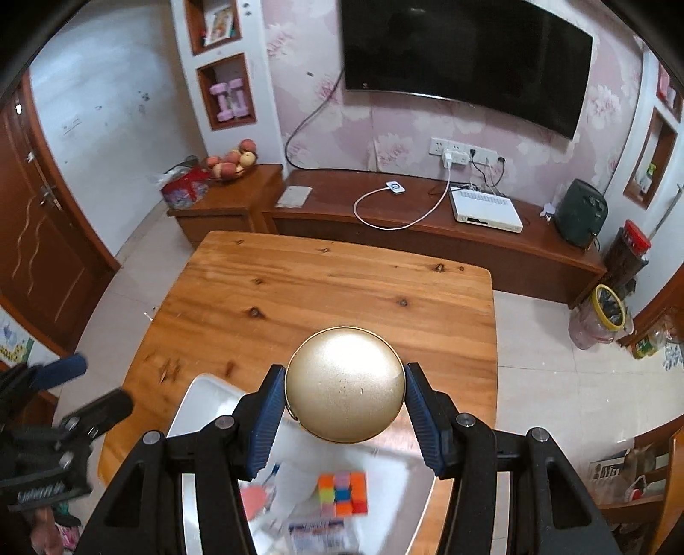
Does hugging the right side of the frame give less or more clearance from the white tray at pixel <201, 395> than hugging the left side?
=> more
If a grasp were aimed at the exact centre of this view, on which side of the white tray at pixel <201, 395> would the gripper close, left or right?
=> right
